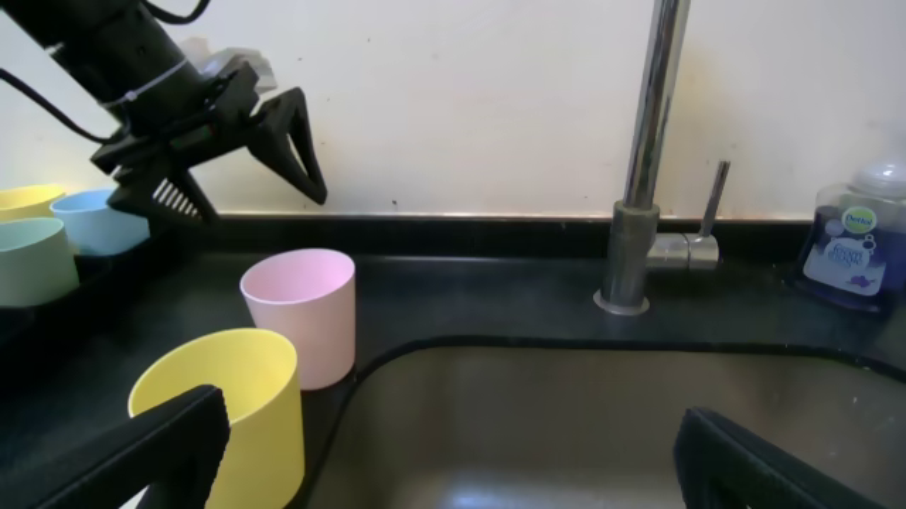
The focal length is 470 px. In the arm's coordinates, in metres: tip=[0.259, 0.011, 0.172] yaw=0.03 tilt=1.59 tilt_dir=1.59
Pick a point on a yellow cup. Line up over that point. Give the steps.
Yellow cup: at (241, 359)
Spot straight below the gripper: below the image
Error right in the image ≈ -0.131 m
Error up in the image ≈ 0.141 m
Image right, in the arm's axes = (cos(yaw), sin(yaw)) = (cos(0.03), sin(0.03)) = (1.000, 0.030)
Image up, in the arm's axes = (-sin(yaw), cos(yaw)) = (-0.030, 1.000)
Move = error right × image right + error up × image up = -0.131 × (1.000, 0.030) + 0.141 × (-0.030, 1.000) = (-0.135, 0.137) m
New position = tip + move = (0.259, 0.011) + (-0.135, 0.137) = (0.124, 0.148) m
Length of the move = √((-0.135)² + 0.137²) = 0.192 m
Lined up already (within 0.02 m)? 0.192 ≥ 0.02, so no
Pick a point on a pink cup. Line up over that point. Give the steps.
Pink cup: at (297, 287)
Spot straight below the gripper: below the image
Error right in the image ≈ -0.125 m
Error up in the image ≈ 0.230 m
Image right, in the arm's axes = (cos(yaw), sin(yaw)) = (cos(0.03), sin(0.03)) = (1.000, 0.030)
Image up, in the arm's axes = (-sin(yaw), cos(yaw)) = (-0.030, 1.000)
Move = error right × image right + error up × image up = -0.125 × (1.000, 0.030) + 0.230 × (-0.030, 1.000) = (-0.132, 0.226) m
New position = tip + move = (0.259, 0.011) + (-0.132, 0.226) = (0.127, 0.237) m
Length of the move = √((-0.132)² + 0.226²) = 0.262 m
Lined up already (within 0.02 m)? 0.262 ≥ 0.02, so no
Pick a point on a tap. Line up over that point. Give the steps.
Tap: at (640, 249)
Spot straight below the gripper: below the image
Error right in the image ≈ 0.147 m
Error up in the image ≈ 0.275 m
Image right, in the arm's axes = (cos(yaw), sin(yaw)) = (cos(0.03), sin(0.03)) = (1.000, 0.030)
Image up, in the arm's axes = (-sin(yaw), cos(yaw)) = (-0.030, 1.000)
Move = error right × image right + error up × image up = 0.147 × (1.000, 0.030) + 0.275 × (-0.030, 1.000) = (0.139, 0.279) m
New position = tip + move = (0.259, 0.011) + (0.139, 0.279) = (0.398, 0.290) m
Length of the move = √(0.139² + 0.279²) = 0.312 m
Lined up already (within 0.02 m)? 0.312 ≥ 0.02, so no
